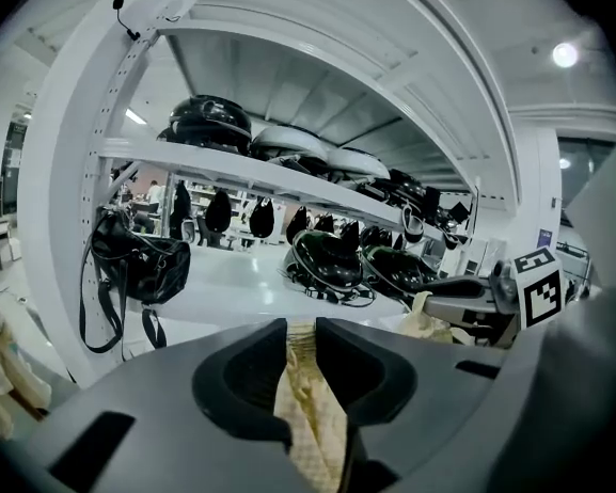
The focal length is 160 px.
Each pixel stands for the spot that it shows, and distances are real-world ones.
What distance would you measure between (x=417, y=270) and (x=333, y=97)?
100.9cm

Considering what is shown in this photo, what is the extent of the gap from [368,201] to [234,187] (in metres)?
0.723

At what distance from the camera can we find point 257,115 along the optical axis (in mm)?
756

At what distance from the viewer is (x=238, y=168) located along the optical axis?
0.338 meters

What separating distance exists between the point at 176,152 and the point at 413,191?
0.880m

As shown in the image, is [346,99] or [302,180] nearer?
[302,180]

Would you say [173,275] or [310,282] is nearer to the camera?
[173,275]

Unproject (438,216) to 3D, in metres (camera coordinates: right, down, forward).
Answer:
(0.769, -0.171, 0.805)

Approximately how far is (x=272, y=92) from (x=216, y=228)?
2.553ft

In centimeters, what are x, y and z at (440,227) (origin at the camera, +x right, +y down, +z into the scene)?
(73.9, -9.7, 76.4)

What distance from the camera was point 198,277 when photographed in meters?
0.545

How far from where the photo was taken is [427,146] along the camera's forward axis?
63.7 cm

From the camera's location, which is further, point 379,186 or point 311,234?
point 311,234

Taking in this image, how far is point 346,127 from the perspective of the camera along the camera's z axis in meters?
0.747

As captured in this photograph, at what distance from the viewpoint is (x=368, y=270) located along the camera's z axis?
0.961 m

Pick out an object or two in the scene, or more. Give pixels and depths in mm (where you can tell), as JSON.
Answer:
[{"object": "black bag", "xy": [133, 267]}, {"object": "white shelf", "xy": [277, 183], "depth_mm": 383}]

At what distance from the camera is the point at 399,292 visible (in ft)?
2.680

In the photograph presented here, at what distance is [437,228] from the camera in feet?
2.537
